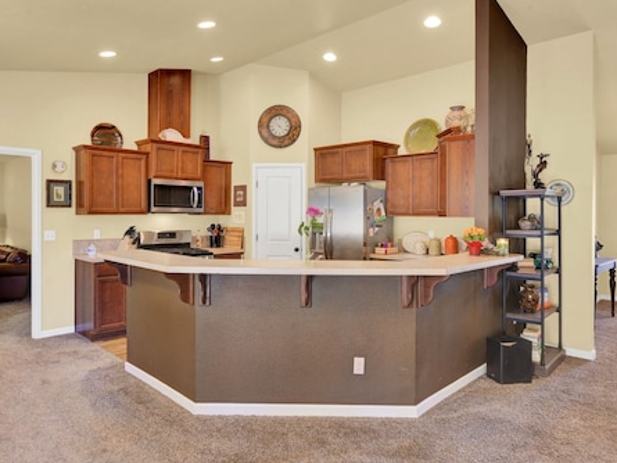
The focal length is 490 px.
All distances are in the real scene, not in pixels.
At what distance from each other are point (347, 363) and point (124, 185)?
3.47 meters

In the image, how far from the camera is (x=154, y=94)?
576 centimetres

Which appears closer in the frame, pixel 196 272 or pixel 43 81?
pixel 196 272

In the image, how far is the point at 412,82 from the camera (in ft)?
20.9

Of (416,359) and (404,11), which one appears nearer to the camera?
(416,359)

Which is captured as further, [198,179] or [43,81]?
[198,179]

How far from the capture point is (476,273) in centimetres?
400

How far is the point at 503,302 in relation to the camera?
4484 mm

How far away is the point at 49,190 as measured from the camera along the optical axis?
5.11 metres

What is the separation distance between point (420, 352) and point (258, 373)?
109cm

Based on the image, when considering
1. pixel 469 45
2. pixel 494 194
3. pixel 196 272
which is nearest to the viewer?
pixel 196 272

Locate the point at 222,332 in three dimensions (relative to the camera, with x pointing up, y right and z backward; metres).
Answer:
(-0.67, -0.58, -3.22)

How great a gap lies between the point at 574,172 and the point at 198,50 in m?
3.85

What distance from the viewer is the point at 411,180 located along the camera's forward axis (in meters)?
5.96

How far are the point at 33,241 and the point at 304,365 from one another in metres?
3.53

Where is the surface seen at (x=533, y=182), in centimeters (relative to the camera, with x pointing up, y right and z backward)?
(50, 224, -501)

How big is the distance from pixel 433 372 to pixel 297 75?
4.21 meters

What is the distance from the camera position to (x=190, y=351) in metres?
3.25

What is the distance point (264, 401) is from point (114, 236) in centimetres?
331

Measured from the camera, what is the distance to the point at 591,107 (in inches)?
183

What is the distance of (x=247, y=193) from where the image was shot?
20.4 feet

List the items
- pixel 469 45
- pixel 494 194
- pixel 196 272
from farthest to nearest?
pixel 469 45
pixel 494 194
pixel 196 272

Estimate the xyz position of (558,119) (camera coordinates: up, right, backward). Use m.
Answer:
(1.09, 2.42, -4.86)
